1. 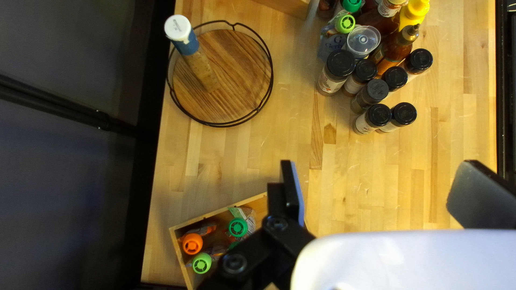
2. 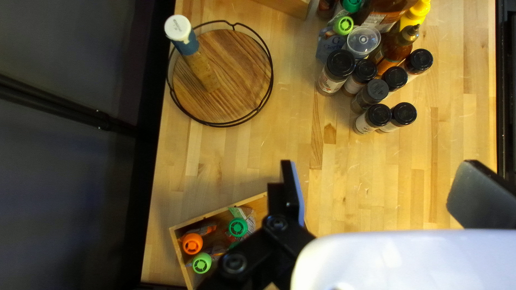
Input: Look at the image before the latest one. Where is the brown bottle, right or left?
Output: right
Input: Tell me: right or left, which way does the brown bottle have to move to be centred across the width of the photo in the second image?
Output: left
